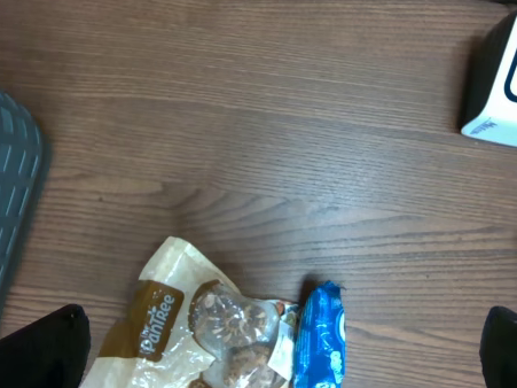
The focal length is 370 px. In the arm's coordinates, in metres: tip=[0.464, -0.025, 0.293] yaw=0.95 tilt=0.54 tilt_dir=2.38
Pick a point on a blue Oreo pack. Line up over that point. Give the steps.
Blue Oreo pack: pixel (320, 341)
Spot straight below the gripper: (255, 248)
Offset right in the picture ≈ 0.061 m
Offset up in the picture ≈ -0.084 m
Picture right, in the arm's axes = (cos(yaw), sin(yaw)) = (cos(0.95), sin(0.95)) = (0.582, 0.813)
Picture up, in the arm's axes = (-sin(yaw), cos(yaw)) = (-0.813, 0.582)
Move = offset right * picture right + offset up * picture up = 0.061 * (0.582, 0.813) + (-0.084) * (-0.813, 0.582) = (0.104, 0.001) m
Target = tip + move = (0.464, -0.025) + (0.104, 0.001) = (0.568, -0.024) m
Length of the move = sqrt(0.104^2 + 0.001^2) = 0.104 m
Lined up before the move (within 0.02 m)? 0.104 >= 0.02, so no
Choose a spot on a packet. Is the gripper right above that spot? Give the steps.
Packet: pixel (198, 347)
Spot straight below the gripper: (255, 248)
Offset right in the picture ≈ -0.052 m
Offset up in the picture ≈ -0.090 m
Picture right, in the arm's axes = (cos(yaw), sin(yaw)) = (cos(0.95), sin(0.95)) = (0.582, 0.813)
Picture up, in the arm's axes = (-sin(yaw), cos(yaw)) = (-0.813, 0.582)
Move = offset right * picture right + offset up * picture up = -0.052 * (0.582, 0.813) + (-0.090) * (-0.813, 0.582) = (0.043, -0.095) m
Target = tip + move = (0.464, -0.025) + (0.043, -0.095) = (0.507, -0.120) m
Length of the move = sqrt(0.043^2 + (-0.095)^2) = 0.104 m
Lined up (within 0.02 m)? 0.104 >= 0.02, so no
